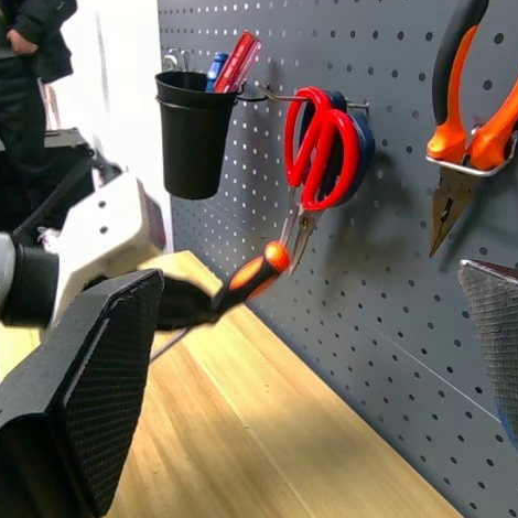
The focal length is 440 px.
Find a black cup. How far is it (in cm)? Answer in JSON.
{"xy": [195, 116], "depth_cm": 41.8}
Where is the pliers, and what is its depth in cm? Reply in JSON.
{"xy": [467, 164], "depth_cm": 25.0}
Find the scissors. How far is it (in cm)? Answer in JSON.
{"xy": [333, 175], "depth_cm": 32.8}
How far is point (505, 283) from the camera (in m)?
0.086
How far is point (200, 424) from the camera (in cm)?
41.1
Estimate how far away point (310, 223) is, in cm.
37.3
